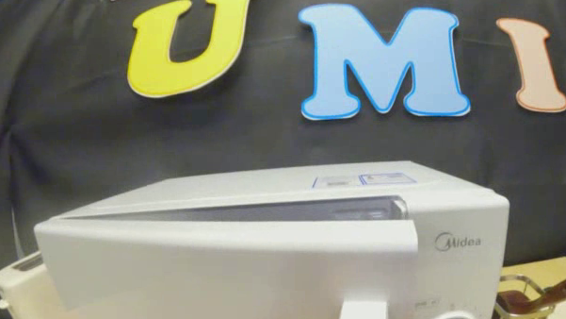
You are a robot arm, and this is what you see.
| front-most of point x=217, y=59, point x=325, y=209 | point x=325, y=209 |
| direct distance point x=503, y=191–point x=457, y=144 | 6.5 inches |
| point x=503, y=191 range from camera | 21.1 inches |
| straight-line distance point x=485, y=160 to point x=217, y=59 | 25.9 inches |
| camera depth of point x=457, y=144 | 22.5 inches |
| depth to point x=511, y=22 | 22.4 inches |
| distance between point x=511, y=22 and point x=177, y=42 | 34.2 inches |
